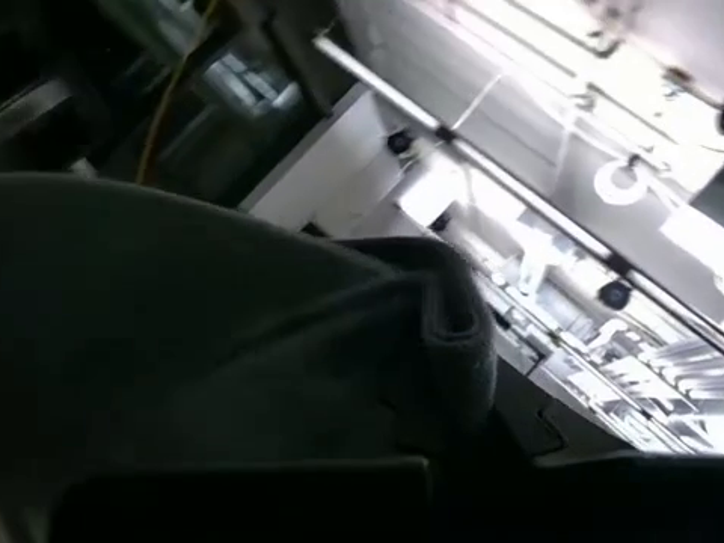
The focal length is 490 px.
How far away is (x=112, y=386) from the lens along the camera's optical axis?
11.8 cm

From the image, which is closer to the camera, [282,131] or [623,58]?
[623,58]

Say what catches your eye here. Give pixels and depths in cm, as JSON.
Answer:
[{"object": "fabric", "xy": [189, 332], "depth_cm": 12.0}]

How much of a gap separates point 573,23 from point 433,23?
0.990m

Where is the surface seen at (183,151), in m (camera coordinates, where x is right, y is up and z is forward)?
(-1.444, 0.978, 4.122)

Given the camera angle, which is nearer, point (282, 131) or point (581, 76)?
point (581, 76)

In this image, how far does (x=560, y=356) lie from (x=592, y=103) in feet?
9.458

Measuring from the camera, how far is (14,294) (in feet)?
0.422

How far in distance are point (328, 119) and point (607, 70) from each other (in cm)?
266.1

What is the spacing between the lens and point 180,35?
362.1cm

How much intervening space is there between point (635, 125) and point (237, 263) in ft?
8.857

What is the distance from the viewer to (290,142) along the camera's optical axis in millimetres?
4392

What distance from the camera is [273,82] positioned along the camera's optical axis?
414.4cm

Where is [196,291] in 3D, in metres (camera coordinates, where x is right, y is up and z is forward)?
(-0.040, -0.005, 0.124)

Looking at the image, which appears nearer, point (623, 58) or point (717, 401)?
point (623, 58)

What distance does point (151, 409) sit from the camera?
0.115m

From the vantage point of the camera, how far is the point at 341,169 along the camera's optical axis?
4565 mm

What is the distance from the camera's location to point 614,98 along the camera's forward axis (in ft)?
7.437
